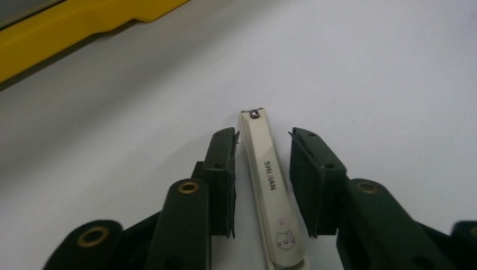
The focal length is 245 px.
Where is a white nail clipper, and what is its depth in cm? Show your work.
Pixel: (270, 191)
Opposite edges: (254, 194), (286, 188)
Size in pixels = sqrt((286 - 254)**2 + (194 - 188)**2) = 33 px
True size ~ 1.4 cm
Depth = focal length * true size / size in pixels = 245 * 1.4 / 33 = 10.4 cm
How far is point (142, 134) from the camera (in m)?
0.120
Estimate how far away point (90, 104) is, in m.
0.127
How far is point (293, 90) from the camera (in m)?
0.131
